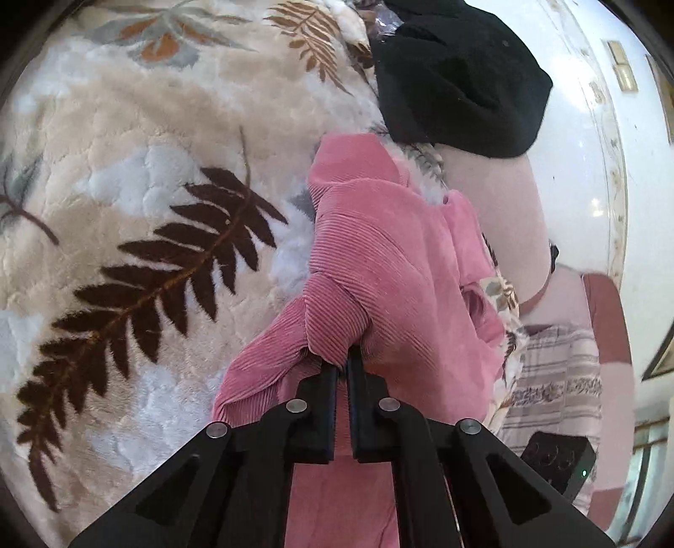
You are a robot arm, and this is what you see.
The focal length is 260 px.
Q: depth of the spot at [413, 160]
In mm, please. Number only.
A: 372
Q: Give the depth of the black garment relative to the camera. In mm, please. Number only.
A: 350
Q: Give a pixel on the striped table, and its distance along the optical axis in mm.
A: Not in the image.
Q: please estimate depth for the spot at [148, 135]
In mm, please. Number only.
A: 136
